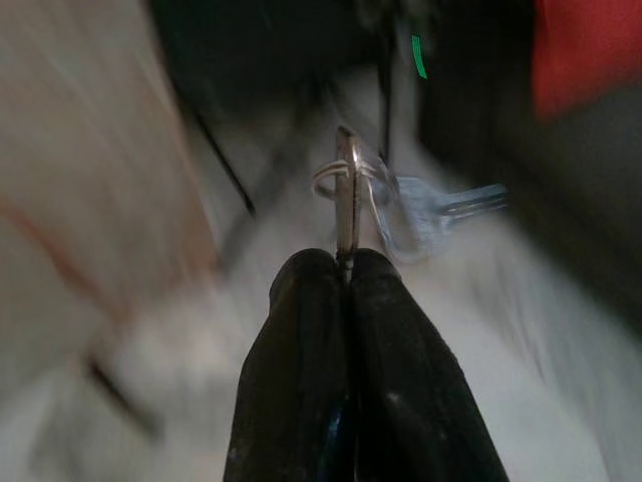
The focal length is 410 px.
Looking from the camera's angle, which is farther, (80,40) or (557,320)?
(557,320)

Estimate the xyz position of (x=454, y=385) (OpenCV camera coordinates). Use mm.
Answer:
(21, 23, 62)

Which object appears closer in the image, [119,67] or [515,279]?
[119,67]

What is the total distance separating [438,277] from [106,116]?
2.180ft

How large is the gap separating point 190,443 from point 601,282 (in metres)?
0.851

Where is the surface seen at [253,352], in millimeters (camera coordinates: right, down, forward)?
(-11, 20, 68)

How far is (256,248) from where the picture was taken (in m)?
0.819

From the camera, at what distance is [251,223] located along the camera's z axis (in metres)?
0.845

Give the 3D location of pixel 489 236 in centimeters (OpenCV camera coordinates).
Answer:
(37.0, 0.1, 87.2)

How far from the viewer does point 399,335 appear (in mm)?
64

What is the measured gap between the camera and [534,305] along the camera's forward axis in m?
0.819

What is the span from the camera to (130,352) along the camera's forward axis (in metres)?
0.748

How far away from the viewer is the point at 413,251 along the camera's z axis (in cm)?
83.1

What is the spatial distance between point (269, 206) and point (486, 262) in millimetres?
477

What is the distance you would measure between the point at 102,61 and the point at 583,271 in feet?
3.021

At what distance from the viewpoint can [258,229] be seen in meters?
0.835

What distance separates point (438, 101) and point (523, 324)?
529 millimetres

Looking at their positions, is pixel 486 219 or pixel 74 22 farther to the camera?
pixel 486 219

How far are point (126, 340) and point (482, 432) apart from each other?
817 millimetres

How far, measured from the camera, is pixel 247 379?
6.6 cm

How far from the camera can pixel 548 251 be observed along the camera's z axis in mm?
868
